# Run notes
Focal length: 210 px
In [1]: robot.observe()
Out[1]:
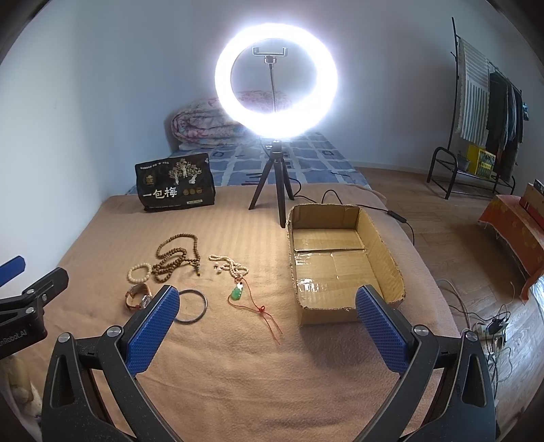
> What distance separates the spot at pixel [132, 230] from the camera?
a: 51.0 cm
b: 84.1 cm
a: 51.0 cm
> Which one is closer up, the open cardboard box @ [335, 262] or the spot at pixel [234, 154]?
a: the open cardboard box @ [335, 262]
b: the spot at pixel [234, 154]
a: the open cardboard box @ [335, 262]
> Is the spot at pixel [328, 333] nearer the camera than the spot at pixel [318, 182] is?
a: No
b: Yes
b: Yes
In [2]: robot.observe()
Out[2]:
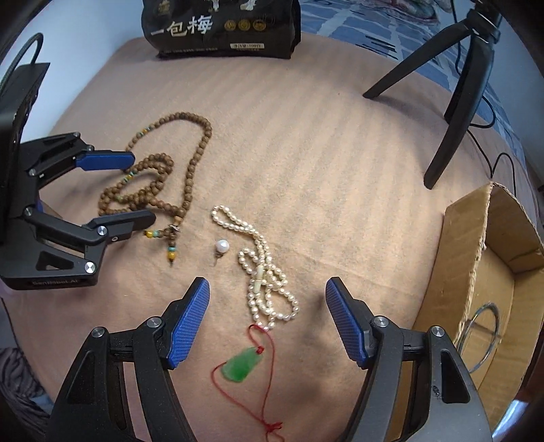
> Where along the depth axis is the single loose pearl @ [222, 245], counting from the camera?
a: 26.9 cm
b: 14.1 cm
b: 14.1 cm
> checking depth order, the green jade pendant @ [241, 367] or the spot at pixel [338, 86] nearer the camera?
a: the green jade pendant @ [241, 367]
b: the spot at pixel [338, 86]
a: the green jade pendant @ [241, 367]
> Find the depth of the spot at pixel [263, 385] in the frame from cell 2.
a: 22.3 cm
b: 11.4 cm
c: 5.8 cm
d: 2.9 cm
b: 11.4 cm
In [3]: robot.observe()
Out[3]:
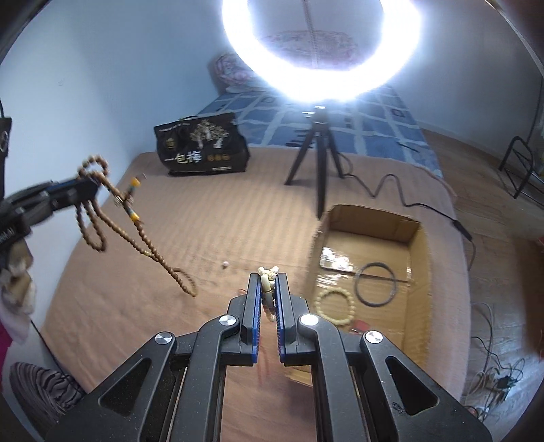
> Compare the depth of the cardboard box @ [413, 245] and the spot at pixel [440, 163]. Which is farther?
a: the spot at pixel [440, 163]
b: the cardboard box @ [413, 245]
a: the spot at pixel [440, 163]
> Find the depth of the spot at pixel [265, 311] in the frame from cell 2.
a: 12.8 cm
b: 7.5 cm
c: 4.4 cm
a: 12.8 cm
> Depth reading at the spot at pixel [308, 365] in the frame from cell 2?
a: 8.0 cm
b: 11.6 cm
b: 11.6 cm
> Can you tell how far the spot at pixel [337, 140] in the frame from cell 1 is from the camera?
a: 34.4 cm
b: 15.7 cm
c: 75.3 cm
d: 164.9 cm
d: 164.9 cm
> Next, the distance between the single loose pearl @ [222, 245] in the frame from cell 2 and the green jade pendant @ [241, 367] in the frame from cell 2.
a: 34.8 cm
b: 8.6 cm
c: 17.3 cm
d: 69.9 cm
b: 8.6 cm
